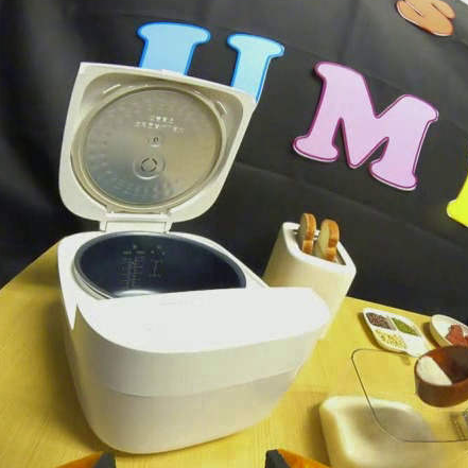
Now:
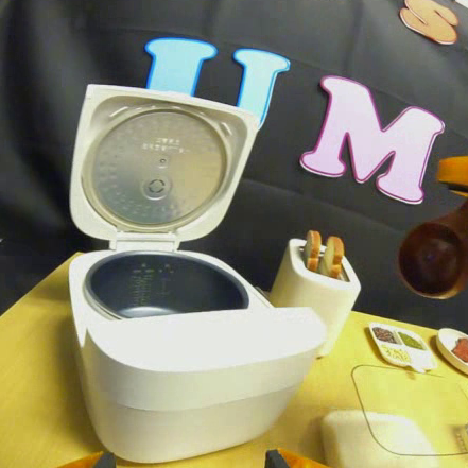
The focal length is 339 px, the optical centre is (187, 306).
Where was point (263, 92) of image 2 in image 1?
[257, 77]
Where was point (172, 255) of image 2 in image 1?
[164, 236]
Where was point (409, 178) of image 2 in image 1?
[402, 165]
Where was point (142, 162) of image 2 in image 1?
[135, 141]
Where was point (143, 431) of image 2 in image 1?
[139, 419]
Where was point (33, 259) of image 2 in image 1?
[19, 245]
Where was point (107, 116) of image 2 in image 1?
[99, 93]
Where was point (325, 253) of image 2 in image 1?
[319, 236]
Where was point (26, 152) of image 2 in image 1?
[13, 136]
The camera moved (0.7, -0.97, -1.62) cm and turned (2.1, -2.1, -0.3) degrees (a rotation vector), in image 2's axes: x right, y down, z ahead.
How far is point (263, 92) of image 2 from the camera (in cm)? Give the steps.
Match in image 1: (257, 77)
Lens distortion: too large to triangulate
Depth ~ 62.0 cm
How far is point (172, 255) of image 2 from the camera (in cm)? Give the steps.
Match in image 1: (164, 236)
Lens distortion: too large to triangulate
Depth ~ 50.9 cm
